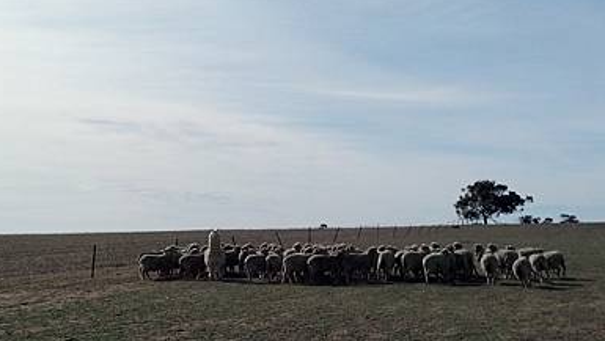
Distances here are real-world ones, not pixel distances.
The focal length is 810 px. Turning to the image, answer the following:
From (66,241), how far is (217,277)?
53.3 m

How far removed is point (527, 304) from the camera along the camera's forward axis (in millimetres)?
20120

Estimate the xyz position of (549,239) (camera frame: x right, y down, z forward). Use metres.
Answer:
(18.56, 5.20, 60.20)

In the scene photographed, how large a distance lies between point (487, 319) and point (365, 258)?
12.2 meters

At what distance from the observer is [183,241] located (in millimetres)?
70978

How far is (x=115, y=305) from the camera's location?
21.4 meters

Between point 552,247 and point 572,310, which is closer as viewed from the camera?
point 572,310

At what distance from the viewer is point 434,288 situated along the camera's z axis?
2487cm

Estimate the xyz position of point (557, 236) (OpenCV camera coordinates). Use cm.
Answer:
(2149, 557, 6754)

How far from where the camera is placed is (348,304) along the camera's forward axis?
2108 centimetres

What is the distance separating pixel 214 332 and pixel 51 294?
956 centimetres

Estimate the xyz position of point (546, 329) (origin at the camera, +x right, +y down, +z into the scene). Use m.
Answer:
(4.86, 3.16, 15.89)

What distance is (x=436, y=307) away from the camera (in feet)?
65.2

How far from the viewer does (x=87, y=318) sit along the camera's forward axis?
18.9 m

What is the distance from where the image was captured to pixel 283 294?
24.1 metres

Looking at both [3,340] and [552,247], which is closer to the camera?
[3,340]

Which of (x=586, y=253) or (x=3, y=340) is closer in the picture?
(x=3, y=340)

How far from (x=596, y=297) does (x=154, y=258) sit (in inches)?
647

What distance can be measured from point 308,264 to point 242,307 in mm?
7716

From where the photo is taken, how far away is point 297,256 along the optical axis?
95.1ft

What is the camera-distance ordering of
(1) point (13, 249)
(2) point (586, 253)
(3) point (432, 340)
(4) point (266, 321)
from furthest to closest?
(1) point (13, 249)
(2) point (586, 253)
(4) point (266, 321)
(3) point (432, 340)

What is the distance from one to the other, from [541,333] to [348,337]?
372 cm

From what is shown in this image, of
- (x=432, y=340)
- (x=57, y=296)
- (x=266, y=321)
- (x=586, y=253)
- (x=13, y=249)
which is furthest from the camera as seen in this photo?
(x=13, y=249)
